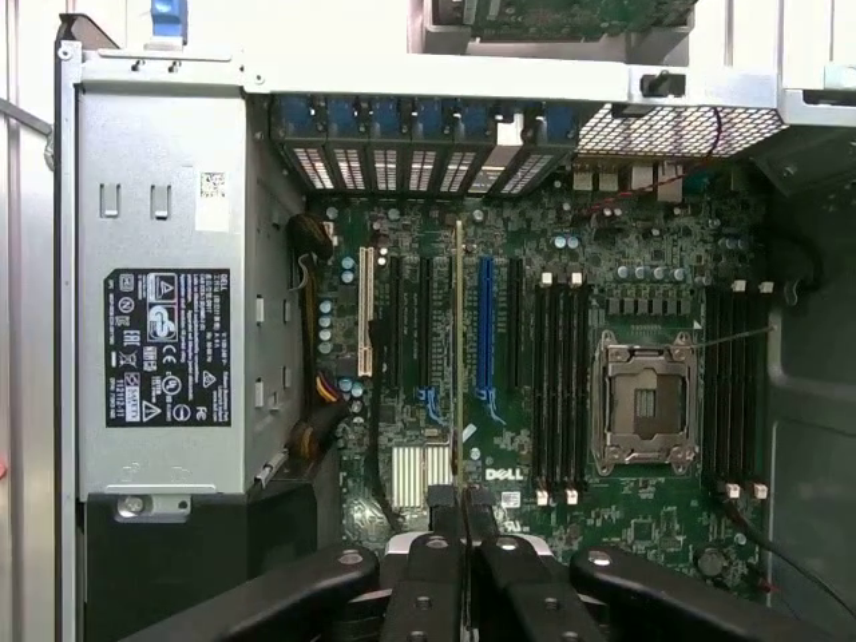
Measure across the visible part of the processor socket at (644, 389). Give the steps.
Real span ≈ 8.2 cm
Edge pixels: (644, 347), (644, 463)
Span in the image = 463 - 347 = 116 px
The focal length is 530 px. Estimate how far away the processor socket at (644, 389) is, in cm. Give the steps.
Depth = focal length × real span / span in the image = 530 × 8.2 / 116 = 37.5 cm
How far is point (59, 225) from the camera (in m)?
0.21
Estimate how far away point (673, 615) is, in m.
0.08
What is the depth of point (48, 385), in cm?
36.5
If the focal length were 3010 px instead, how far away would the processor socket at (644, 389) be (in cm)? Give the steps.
Depth = focal length × real span / span in the image = 3010 × 8.2 / 116 = 212.8 cm
